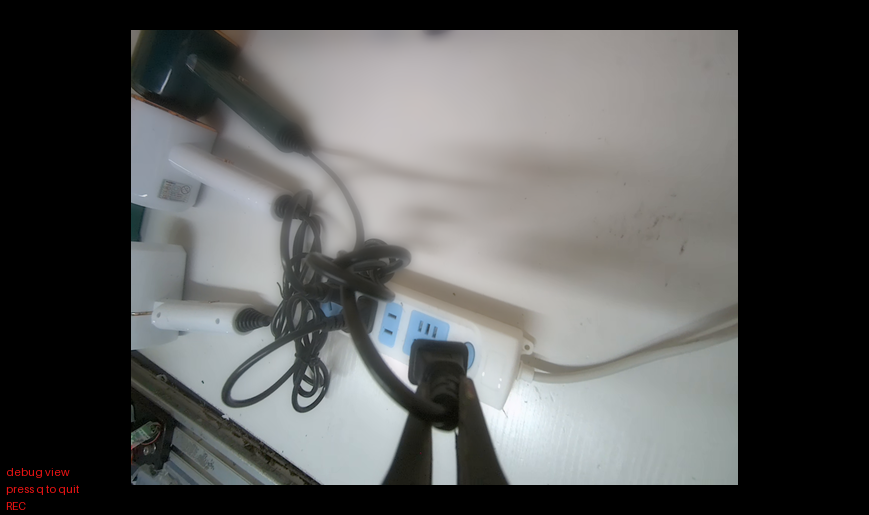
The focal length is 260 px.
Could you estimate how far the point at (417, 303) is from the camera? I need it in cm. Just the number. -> 20
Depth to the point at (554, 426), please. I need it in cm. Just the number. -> 19
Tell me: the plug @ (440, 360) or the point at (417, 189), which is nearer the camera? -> plug @ (440, 360)
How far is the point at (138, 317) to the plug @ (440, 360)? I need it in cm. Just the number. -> 40
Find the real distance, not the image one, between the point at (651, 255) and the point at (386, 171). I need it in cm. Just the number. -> 22
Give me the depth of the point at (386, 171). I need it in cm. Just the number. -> 25
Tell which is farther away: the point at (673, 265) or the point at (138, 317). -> point at (138, 317)
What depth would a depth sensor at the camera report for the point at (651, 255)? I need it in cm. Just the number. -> 17
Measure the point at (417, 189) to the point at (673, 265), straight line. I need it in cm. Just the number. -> 20
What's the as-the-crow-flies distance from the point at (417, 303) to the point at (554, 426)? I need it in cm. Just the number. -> 13
